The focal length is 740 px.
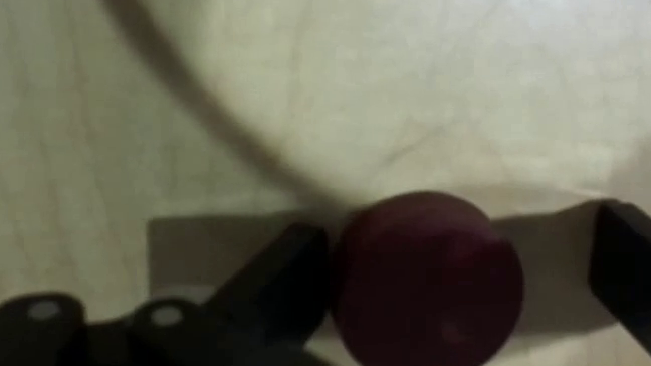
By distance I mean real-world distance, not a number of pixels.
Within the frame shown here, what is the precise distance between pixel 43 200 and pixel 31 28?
3.2 cm

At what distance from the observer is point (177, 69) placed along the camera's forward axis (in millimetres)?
136

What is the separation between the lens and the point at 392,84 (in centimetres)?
14.4

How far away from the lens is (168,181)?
14.3cm

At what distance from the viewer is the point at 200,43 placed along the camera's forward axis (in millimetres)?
136

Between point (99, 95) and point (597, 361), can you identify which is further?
point (597, 361)

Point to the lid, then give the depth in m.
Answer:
(429, 295), 0.145 m

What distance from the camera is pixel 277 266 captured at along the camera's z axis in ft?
0.441

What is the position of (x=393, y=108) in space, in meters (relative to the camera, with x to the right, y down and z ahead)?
(0.013, -0.015, 0.145)

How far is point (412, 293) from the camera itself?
0.475 ft

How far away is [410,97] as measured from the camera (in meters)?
0.145

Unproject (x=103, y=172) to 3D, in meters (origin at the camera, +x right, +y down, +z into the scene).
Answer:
(-0.042, -0.002, 0.140)

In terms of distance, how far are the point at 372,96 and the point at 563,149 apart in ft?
0.140

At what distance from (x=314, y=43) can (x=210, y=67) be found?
0.79 inches

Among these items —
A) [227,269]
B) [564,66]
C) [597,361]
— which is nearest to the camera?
[227,269]

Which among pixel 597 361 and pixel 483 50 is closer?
pixel 483 50

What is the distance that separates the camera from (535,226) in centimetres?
15.9

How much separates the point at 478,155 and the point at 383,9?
0.119 feet
